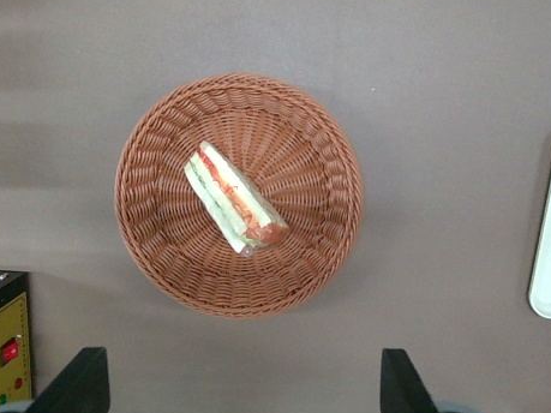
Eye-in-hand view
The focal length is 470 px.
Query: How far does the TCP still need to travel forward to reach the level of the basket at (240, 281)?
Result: 0.426m
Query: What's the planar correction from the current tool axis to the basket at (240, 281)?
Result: Left 0.040m and down 0.116m
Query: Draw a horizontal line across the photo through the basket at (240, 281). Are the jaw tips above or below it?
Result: Below
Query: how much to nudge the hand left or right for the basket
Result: Left 0.040m
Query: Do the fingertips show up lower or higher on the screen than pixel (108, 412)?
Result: Higher
